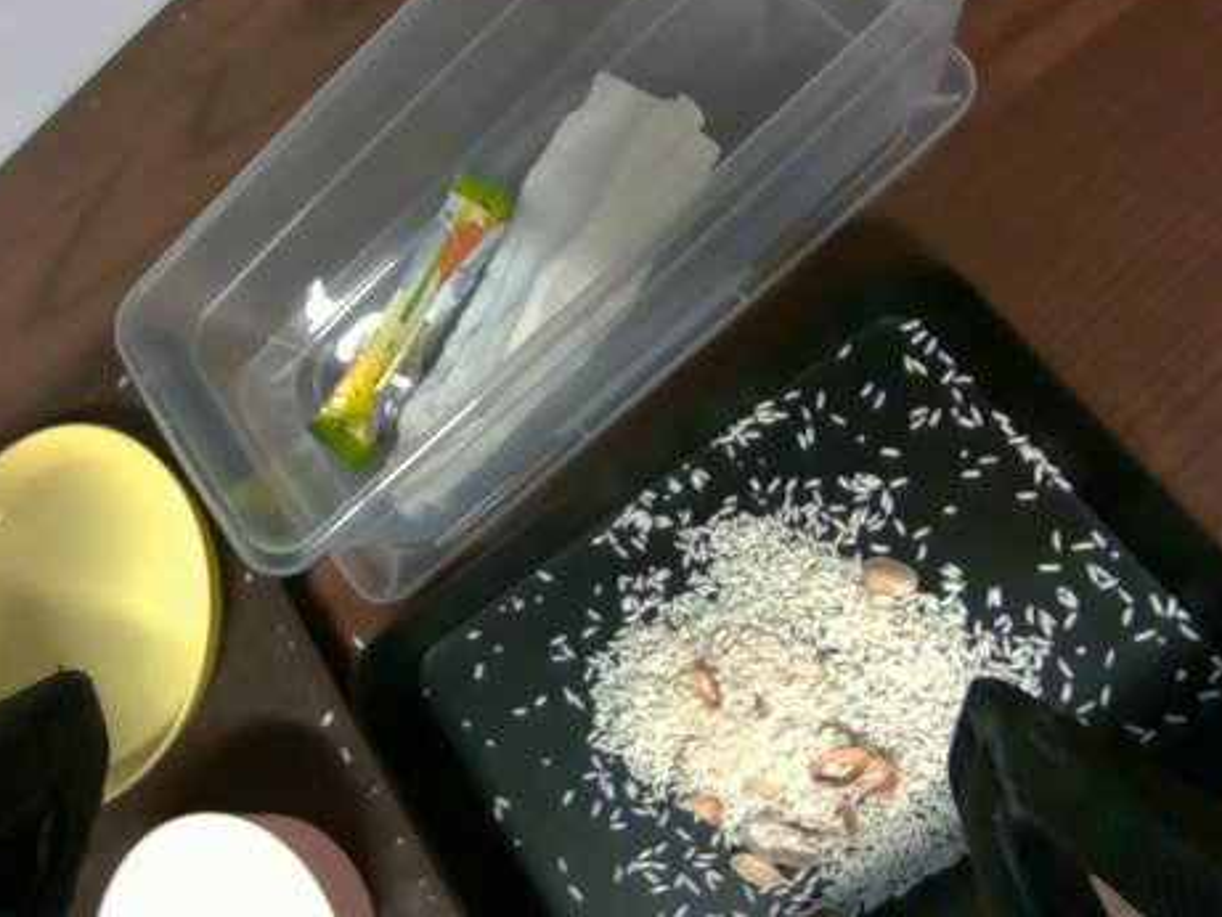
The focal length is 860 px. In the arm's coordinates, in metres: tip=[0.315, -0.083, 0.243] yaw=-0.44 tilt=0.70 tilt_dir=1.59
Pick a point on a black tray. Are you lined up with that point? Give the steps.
Black tray: at (467, 754)
Going straight down, the gripper lands at: (749, 647)
Offset right in the image ≈ -0.115 m
Offset up in the image ≈ -0.045 m
Image right, in the arm's axes = (cos(yaw), sin(yaw)) = (cos(-0.44), sin(-0.44)) = (0.905, -0.426)
Image up, in the arm's axes = (-sin(yaw), cos(yaw)) = (0.426, 0.905)
Move = offset right × image right + offset up × image up = -0.115 × (0.905, -0.426) + (-0.045) × (0.426, 0.905) = (-0.123, 0.008) m
Goal = tip + move = (0.315, -0.083) + (-0.123, 0.008) = (0.192, -0.075) m
Length of the move = √((-0.123)² + 0.008²) = 0.123 m
Lined up (within 0.02 m)? 0.123 ≥ 0.02, so no
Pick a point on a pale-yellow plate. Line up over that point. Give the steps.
Pale-yellow plate: at (75, 571)
Going straight down, the gripper lands at: (749, 647)
Offset right in the image ≈ -0.331 m
Offset up in the image ≈ 0.029 m
Image right, in the arm's axes = (cos(yaw), sin(yaw)) = (cos(-0.44), sin(-0.44)) = (0.905, -0.426)
Image up, in the arm's axes = (-sin(yaw), cos(yaw)) = (0.426, 0.905)
Move = offset right × image right + offset up × image up = -0.331 × (0.905, -0.426) + 0.029 × (0.426, 0.905) = (-0.287, 0.167) m
Goal = tip + move = (0.315, -0.083) + (-0.287, 0.167) = (0.028, 0.084) m
Length of the move = √((-0.287)² + 0.167²) = 0.332 m
Already lined up (within 0.02 m)? 0.332 ≥ 0.02, so no
